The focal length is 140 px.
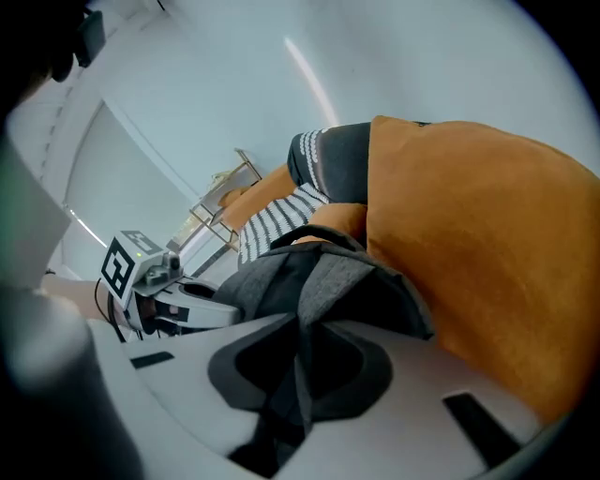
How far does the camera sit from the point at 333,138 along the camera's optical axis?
0.378 meters

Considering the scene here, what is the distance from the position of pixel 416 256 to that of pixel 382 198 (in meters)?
0.080

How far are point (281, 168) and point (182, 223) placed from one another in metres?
1.472

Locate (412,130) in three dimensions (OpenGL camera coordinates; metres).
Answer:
(0.117, 0.117, -0.105)

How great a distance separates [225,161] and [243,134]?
30.7 cm

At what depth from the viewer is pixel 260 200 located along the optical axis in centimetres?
86.6

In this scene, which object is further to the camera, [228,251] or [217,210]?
[228,251]

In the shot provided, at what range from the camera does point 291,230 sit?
24.45 inches

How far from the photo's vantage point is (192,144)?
958 mm

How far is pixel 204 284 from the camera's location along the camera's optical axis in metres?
0.192

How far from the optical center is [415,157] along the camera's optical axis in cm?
10.2

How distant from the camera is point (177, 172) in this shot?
3.408 feet

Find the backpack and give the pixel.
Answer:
[375, 292]

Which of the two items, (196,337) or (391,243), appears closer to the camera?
(196,337)

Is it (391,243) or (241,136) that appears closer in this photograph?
(391,243)

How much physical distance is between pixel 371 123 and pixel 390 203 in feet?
0.425

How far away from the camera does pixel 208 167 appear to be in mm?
1130

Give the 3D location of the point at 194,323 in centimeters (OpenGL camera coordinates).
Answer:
(-12.2, -9.5, -12.3)
